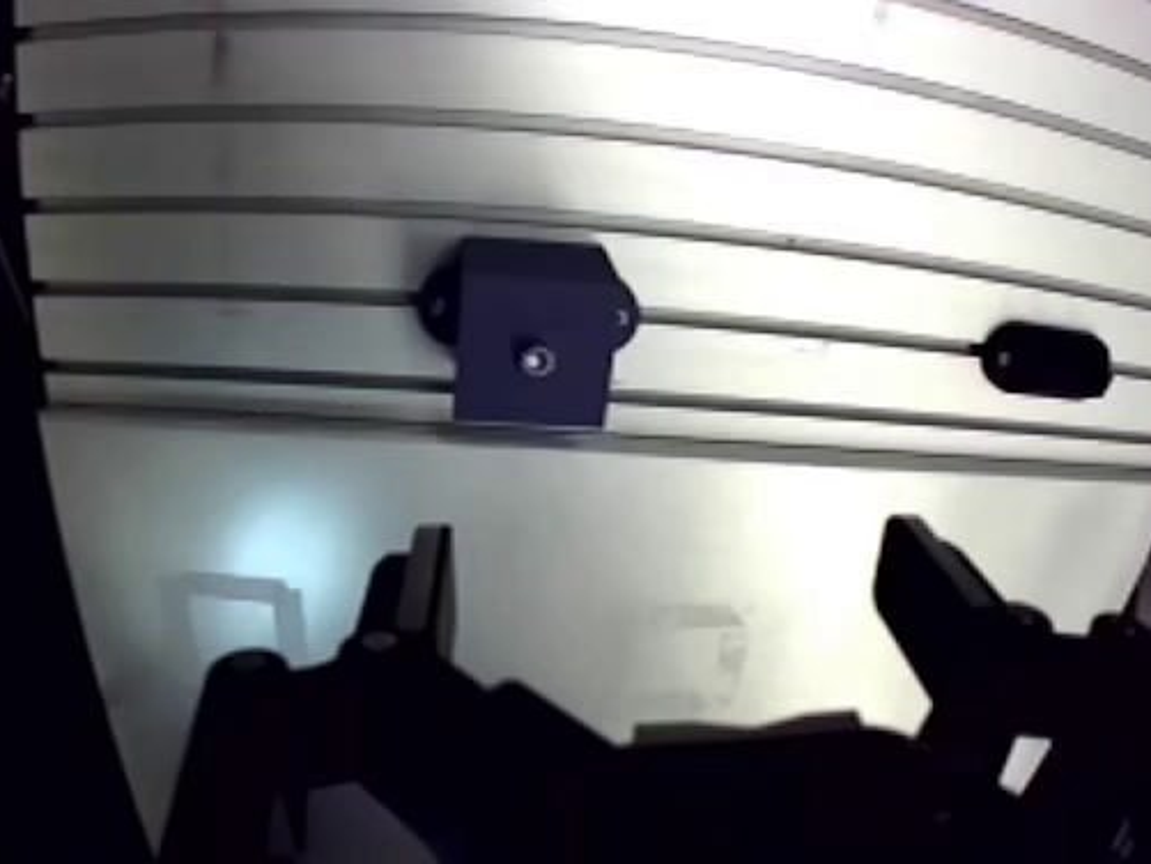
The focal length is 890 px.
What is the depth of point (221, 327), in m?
0.47
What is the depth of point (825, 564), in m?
0.55
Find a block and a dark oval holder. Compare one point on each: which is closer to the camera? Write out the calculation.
Block: pixel (536, 336), depth ~ 41.0 cm
Dark oval holder: pixel (1046, 359), depth ~ 47.2 cm
Depths: 41.0 < 47.2
Closer: block
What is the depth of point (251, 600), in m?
0.55
